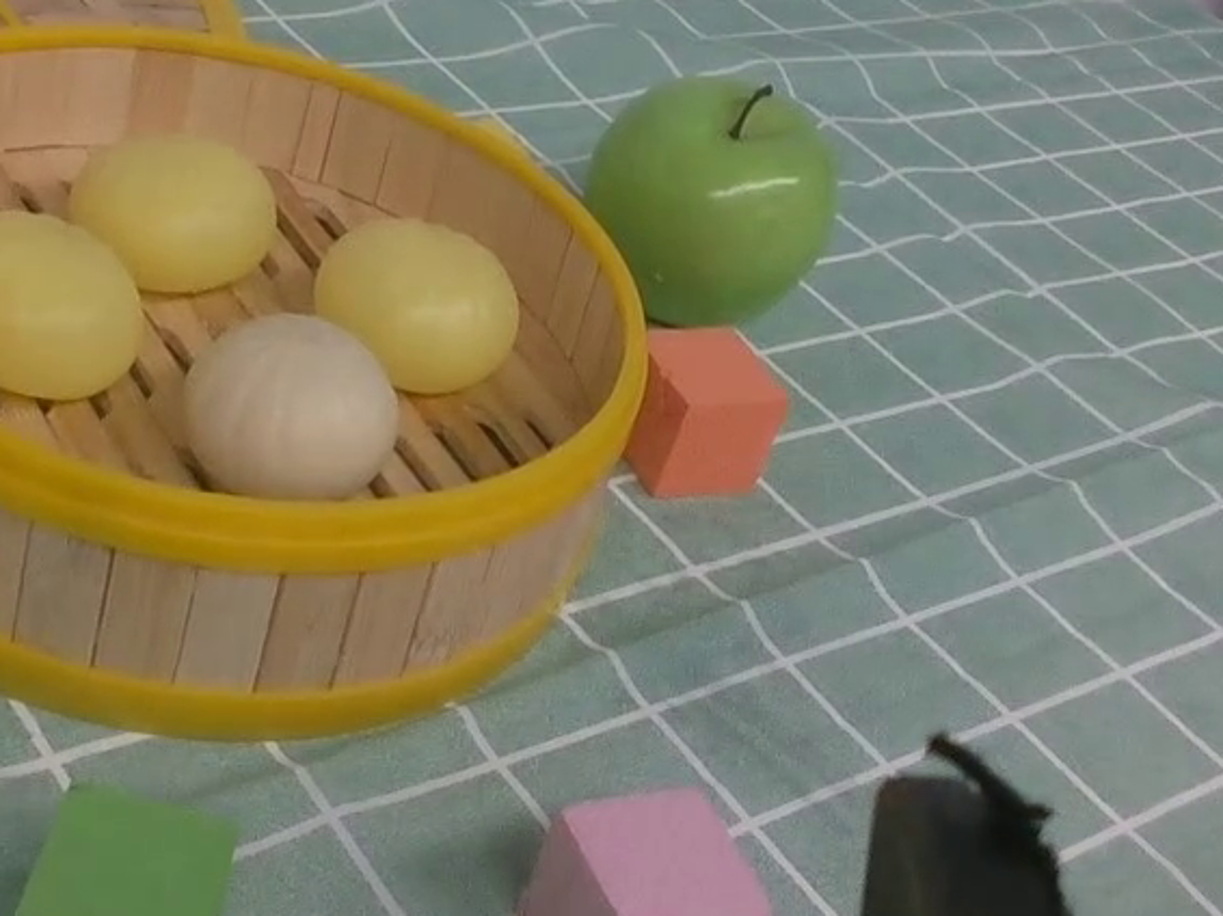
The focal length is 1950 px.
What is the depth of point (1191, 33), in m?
1.043
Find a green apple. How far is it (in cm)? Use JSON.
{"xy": [709, 197], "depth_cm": 60.2}
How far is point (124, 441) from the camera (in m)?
0.464
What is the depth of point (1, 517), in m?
0.405
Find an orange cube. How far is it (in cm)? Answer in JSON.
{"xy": [718, 402], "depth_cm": 53.9}
